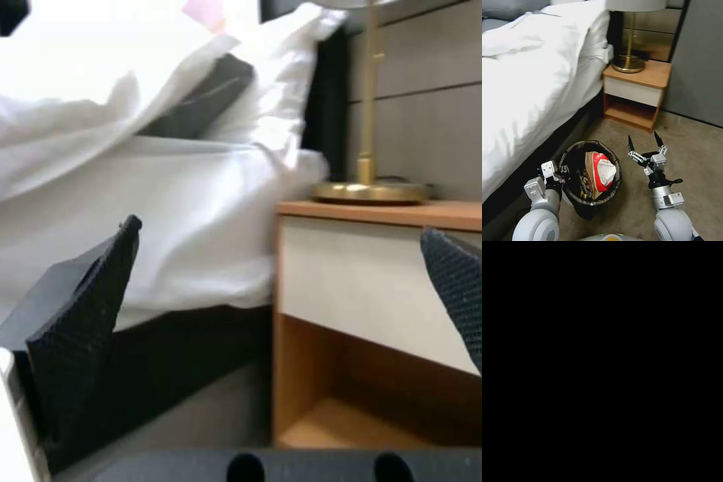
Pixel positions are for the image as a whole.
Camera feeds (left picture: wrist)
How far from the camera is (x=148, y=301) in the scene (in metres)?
0.46

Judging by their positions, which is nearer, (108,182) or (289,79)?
(108,182)

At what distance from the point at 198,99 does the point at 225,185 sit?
128mm

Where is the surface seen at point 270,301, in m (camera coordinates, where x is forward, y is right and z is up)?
(0.659, 0.061, -0.092)

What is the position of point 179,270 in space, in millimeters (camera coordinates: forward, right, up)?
(491, -90, -33)

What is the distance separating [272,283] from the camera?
642 millimetres

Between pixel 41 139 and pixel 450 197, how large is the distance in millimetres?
719

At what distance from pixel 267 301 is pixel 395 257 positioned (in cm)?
26.5

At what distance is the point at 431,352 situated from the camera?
0.45 meters

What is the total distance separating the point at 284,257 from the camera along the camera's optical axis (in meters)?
0.60

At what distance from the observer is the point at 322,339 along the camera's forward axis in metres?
0.75

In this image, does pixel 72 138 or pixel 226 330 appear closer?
pixel 72 138

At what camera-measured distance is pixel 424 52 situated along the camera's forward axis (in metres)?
0.67

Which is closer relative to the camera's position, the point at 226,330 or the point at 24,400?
the point at 24,400

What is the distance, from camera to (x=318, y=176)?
742 mm

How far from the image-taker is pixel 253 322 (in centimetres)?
69.1

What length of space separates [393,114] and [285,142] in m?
0.27
